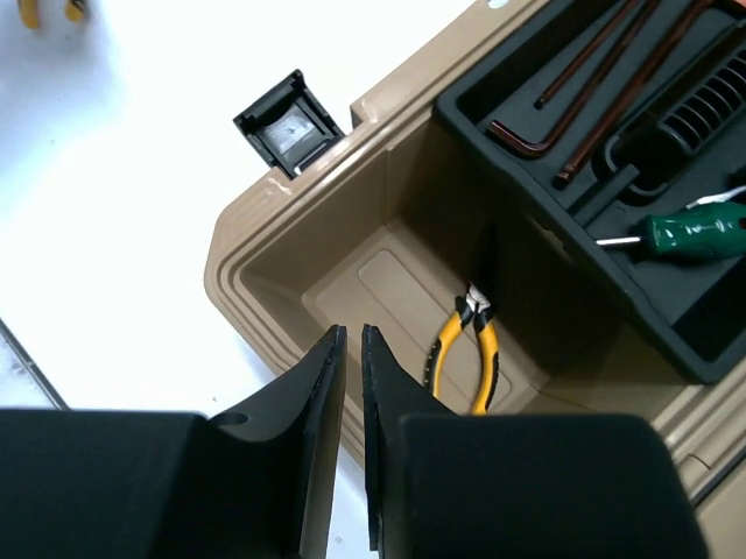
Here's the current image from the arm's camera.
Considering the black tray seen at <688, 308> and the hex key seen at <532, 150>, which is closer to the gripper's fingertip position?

The hex key.

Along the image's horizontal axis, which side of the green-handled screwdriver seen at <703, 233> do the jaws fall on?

Left.

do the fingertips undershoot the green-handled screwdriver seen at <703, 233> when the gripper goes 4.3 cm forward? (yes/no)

Yes.

